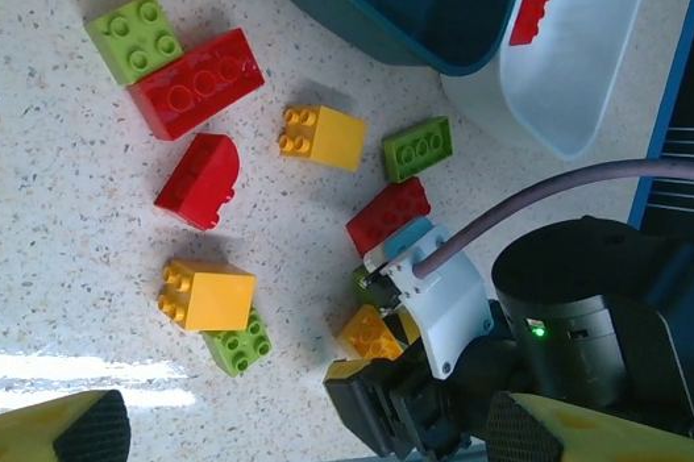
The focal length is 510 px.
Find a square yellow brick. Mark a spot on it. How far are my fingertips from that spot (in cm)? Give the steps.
Where the fingertips would meet: at (307, 417), depth ≈ 9.3 cm
Square yellow brick: at (208, 296), depth ≈ 27.1 cm
Forward = object depth - fingertip depth = 27.1 - 9.3 = 17.8 cm
Right of the fingertips ≈ -5.0 cm
Down from the fingertips ≈ 0.1 cm
Total distance = sqrt(forward^2 + right^2 + down^2) = sqrt(17.8^2 + (-5.0)^2 + 0.1^2) = 18.5 cm
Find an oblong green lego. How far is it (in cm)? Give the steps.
Position in the image: (235, 349)
Edge pixels: (213, 356), (266, 332)
Span in pixels = sqrt((266 - 213)^2 + (356 - 332)^2) = 58 px
True span ≈ 3.4 cm
Depth = focal length * true span / span in pixels = 510 * 3.4 / 58 = 29.9 cm
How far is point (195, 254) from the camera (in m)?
0.298
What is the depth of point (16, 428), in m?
0.072
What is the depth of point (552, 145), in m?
0.390
